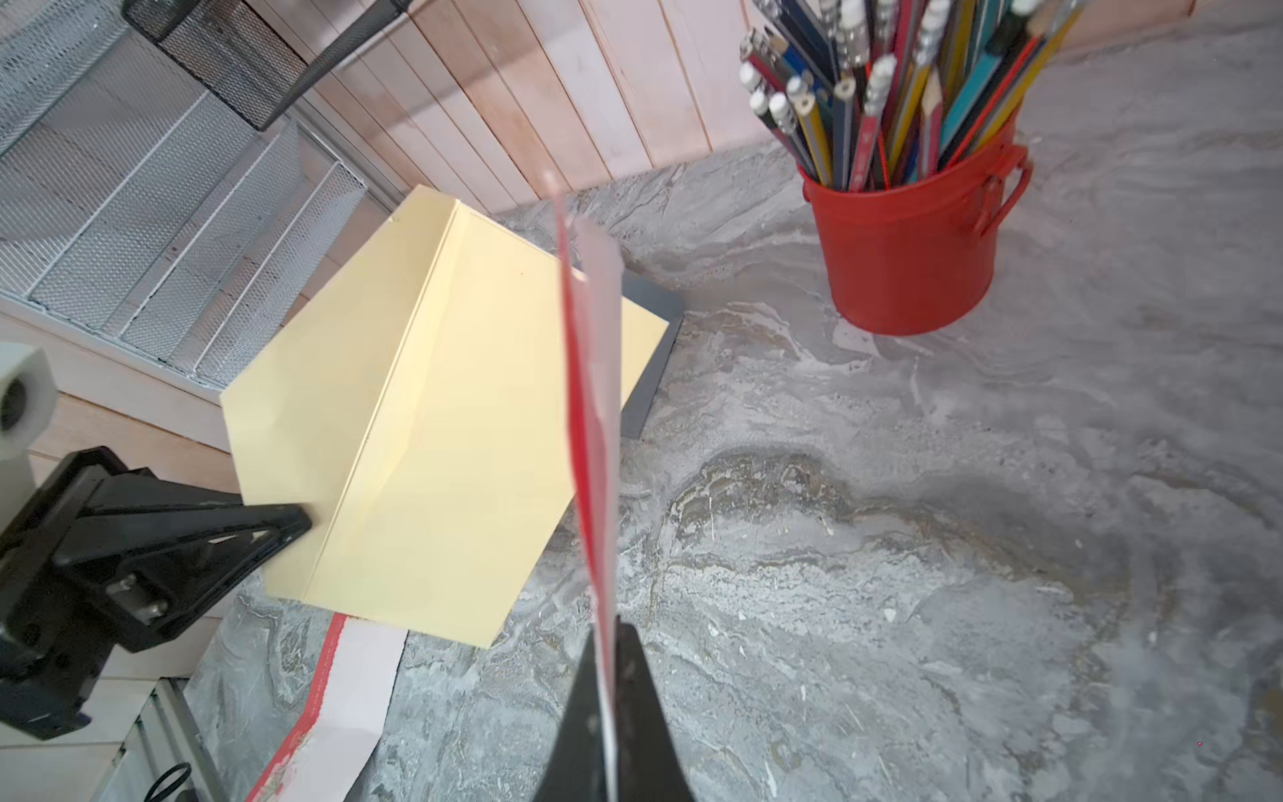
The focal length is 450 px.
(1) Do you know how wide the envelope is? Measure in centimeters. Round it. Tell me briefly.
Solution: Looks like 17 cm.
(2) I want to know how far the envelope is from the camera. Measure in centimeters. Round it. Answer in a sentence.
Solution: The envelope sits about 21 cm away.
